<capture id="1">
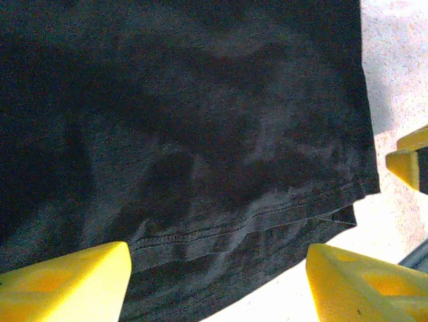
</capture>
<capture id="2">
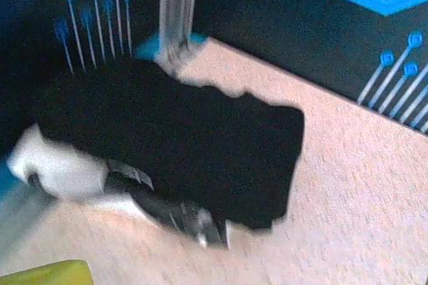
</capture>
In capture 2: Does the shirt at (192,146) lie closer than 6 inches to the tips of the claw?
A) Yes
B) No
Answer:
B
